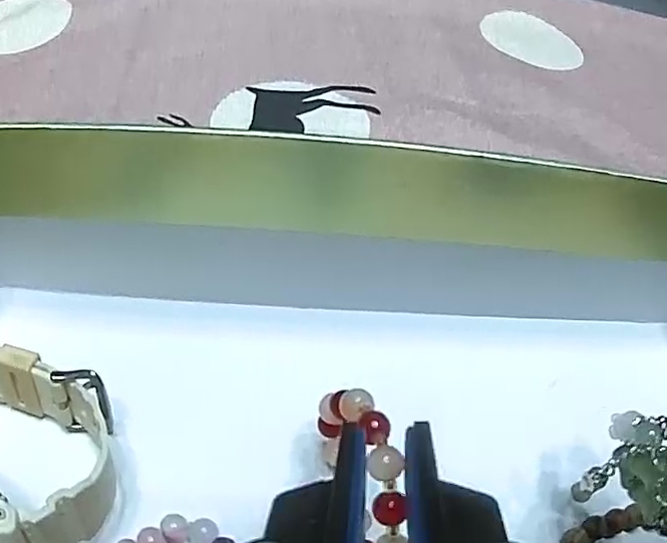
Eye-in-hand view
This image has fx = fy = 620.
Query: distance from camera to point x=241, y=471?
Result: 6.7in
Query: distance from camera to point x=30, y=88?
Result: 10.8in
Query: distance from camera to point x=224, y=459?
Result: 6.8in
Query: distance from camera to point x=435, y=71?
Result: 12.7in
